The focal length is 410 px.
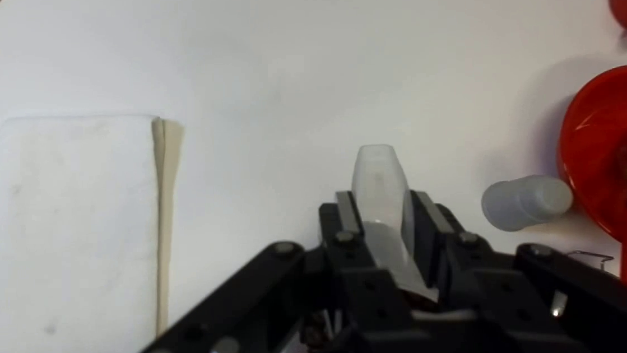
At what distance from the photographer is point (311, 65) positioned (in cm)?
40.2

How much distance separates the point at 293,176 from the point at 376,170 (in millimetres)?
188

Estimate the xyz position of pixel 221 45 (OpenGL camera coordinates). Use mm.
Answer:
(-90, 129, -402)

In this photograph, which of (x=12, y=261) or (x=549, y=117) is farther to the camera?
(x=549, y=117)

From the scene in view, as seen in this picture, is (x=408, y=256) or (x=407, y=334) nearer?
(x=407, y=334)

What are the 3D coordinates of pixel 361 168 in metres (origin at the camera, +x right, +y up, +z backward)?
(0.023, 0.004, -0.202)

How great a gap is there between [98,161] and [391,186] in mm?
291

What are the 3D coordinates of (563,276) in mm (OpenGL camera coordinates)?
(68, -27, -113)

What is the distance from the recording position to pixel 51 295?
1.120ft

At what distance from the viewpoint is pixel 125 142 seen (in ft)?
1.209

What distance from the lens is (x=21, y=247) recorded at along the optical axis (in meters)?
0.349

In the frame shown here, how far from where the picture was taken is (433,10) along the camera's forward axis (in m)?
0.422

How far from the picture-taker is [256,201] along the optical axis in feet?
1.219

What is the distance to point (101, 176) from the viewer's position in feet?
1.191

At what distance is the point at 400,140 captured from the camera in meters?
0.391

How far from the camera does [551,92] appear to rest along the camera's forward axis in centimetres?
40.7

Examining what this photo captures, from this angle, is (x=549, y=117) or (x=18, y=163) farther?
(x=549, y=117)

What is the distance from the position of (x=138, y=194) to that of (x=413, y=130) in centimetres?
26.0

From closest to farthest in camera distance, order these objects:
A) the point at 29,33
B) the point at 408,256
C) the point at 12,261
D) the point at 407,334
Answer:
the point at 407,334 → the point at 408,256 → the point at 12,261 → the point at 29,33

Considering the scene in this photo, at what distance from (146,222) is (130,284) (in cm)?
5.4

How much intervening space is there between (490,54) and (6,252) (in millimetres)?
483

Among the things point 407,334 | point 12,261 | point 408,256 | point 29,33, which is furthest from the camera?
point 29,33

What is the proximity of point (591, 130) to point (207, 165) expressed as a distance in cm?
34.6
